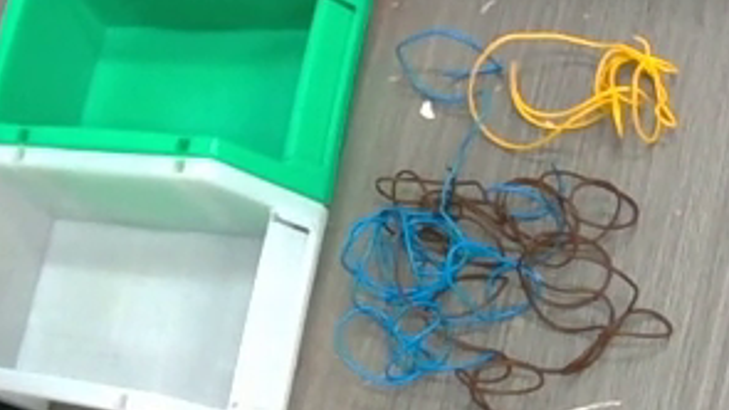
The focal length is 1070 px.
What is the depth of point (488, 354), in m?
0.500
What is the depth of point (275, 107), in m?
0.576
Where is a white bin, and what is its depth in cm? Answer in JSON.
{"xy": [119, 265], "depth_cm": 57.9}
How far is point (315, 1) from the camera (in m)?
0.550
